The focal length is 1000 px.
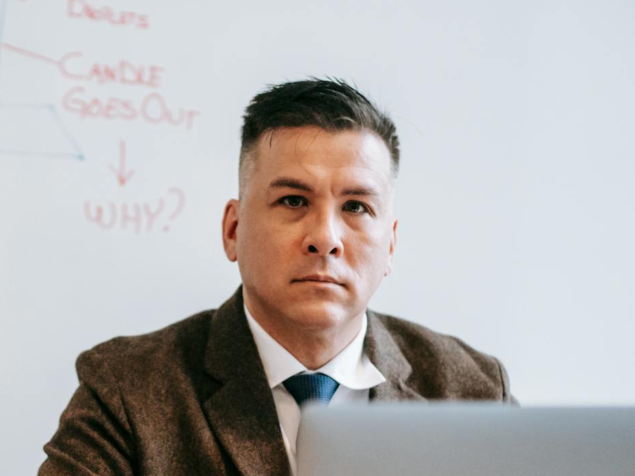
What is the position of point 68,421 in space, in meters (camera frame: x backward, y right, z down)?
(-1.37, -0.35, 0.26)

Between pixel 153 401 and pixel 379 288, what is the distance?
74 centimetres

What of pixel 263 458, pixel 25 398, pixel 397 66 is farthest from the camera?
pixel 397 66

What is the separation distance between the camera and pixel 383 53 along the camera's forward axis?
2130 millimetres

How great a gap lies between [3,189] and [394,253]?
2.58 feet

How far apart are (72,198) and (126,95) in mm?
228

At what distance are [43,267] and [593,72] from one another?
125 cm

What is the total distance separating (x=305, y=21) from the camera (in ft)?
6.83

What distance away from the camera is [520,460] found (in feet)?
1.96

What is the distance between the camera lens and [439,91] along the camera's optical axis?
7.06 ft

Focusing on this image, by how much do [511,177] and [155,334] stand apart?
95cm

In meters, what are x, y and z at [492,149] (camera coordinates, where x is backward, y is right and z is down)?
(-2.17, 0.36, -0.18)

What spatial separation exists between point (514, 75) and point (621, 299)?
0.53 m

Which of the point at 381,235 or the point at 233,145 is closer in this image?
the point at 381,235

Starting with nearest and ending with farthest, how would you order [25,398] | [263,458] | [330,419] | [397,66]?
[330,419]
[263,458]
[25,398]
[397,66]

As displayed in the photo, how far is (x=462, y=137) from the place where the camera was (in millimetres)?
2153

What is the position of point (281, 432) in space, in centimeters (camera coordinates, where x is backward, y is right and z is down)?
(-140, -5, 27)

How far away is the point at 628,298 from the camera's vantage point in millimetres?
2202

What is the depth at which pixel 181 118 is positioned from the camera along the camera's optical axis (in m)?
1.96

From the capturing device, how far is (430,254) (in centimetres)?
210

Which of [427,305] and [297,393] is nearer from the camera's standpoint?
[297,393]

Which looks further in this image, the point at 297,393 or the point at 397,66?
the point at 397,66

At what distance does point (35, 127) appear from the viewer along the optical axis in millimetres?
1857
